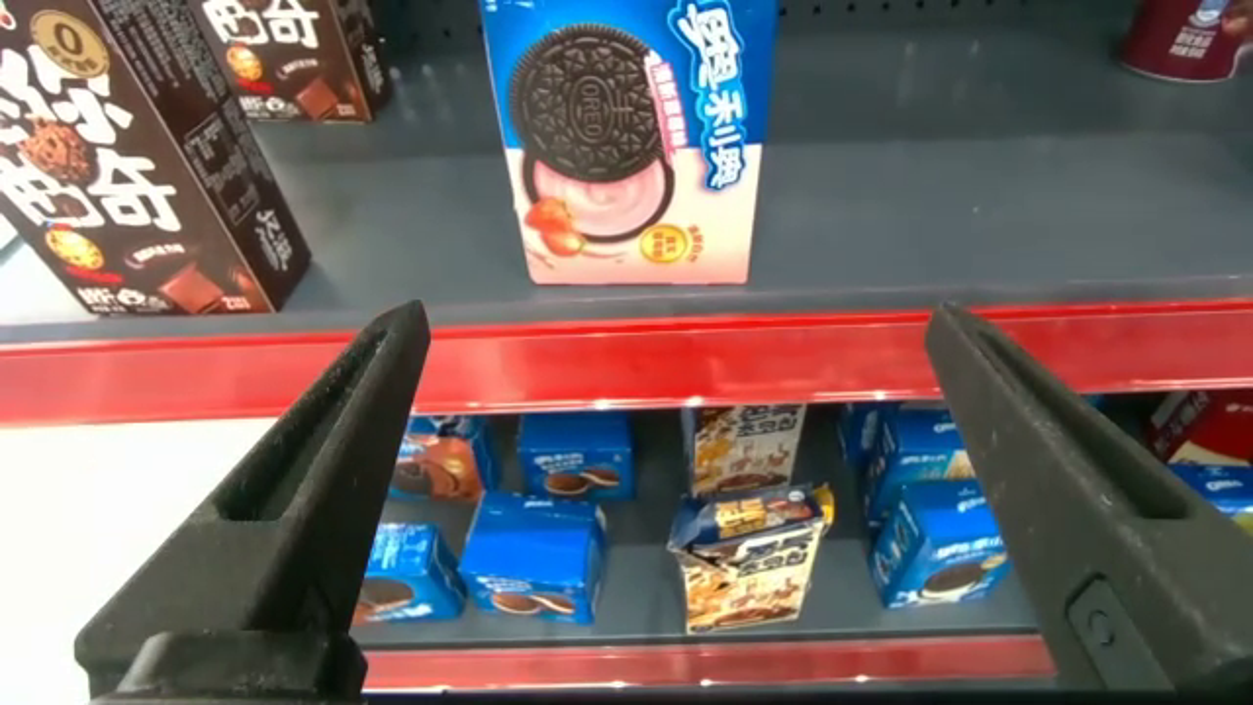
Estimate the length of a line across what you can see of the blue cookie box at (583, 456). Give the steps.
Physical span ≈ 10.6 cm
Endpoints: (520, 459), (631, 454)
Span in pixels = √((631 − 520)² + (459 − 454)²) = 111 px
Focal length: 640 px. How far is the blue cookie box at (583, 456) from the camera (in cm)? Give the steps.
Depth = focal length × physical span / span in pixels = 640 × 10.6 / 111 = 61.1 cm
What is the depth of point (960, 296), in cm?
26.6
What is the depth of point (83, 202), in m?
0.233
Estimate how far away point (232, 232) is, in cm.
24.4
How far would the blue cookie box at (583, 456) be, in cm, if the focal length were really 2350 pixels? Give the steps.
Depth = focal length × physical span / span in pixels = 2350 × 10.6 / 111 = 224.4 cm
